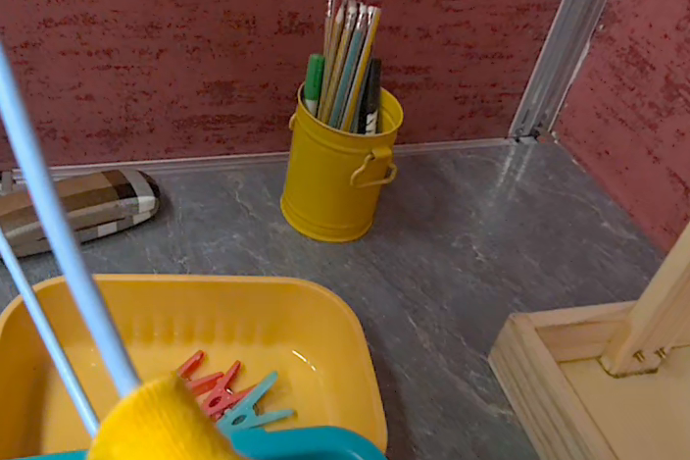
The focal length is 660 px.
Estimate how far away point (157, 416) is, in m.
0.100
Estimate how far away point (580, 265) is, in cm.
64.2
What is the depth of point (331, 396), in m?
0.478
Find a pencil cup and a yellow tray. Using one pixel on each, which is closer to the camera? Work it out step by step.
Pencil cup: at (340, 169), depth ≈ 57.2 cm
Yellow tray: at (274, 325), depth ≈ 50.3 cm
Compare the depths: 50.3 < 57.2
Closer: yellow tray
